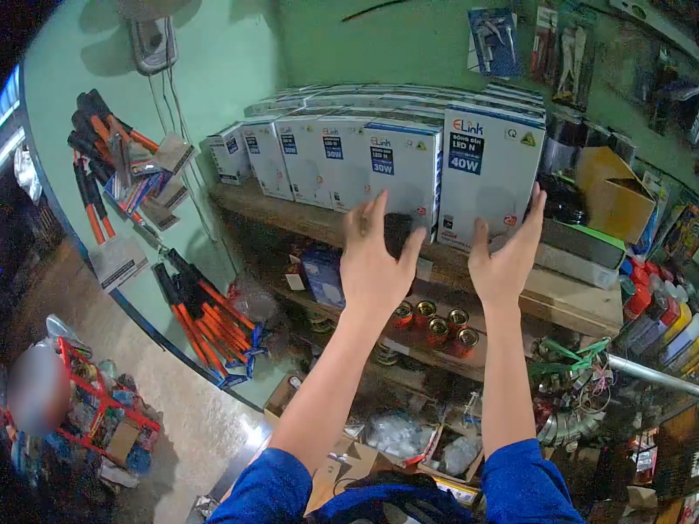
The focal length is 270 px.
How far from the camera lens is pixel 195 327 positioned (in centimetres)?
70.8

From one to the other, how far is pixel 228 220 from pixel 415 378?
2.737 ft

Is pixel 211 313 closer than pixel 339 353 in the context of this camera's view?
No

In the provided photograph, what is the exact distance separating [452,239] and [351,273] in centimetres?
17.0

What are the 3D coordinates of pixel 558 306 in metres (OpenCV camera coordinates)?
(0.294, 0.061, 0.292)

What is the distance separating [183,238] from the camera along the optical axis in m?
0.731

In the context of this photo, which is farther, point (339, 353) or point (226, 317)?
point (226, 317)

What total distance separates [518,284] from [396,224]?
0.607 ft

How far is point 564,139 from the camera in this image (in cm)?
34.4

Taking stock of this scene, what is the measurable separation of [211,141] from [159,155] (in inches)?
6.15

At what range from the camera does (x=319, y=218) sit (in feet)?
2.122

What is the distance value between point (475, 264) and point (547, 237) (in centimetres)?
13.2

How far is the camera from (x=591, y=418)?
27.6cm

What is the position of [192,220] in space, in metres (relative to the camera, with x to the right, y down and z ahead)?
(-0.483, -0.126, 0.713)

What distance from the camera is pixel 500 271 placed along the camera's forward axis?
0.945 feet

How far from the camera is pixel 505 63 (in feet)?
1.332

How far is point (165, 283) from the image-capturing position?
63.3 cm

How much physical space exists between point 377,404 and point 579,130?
3.835ft

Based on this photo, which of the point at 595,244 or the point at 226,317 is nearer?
the point at 595,244

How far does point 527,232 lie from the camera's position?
0.263 meters

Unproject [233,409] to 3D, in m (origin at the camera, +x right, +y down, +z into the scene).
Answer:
(-0.801, 0.962, 1.473)
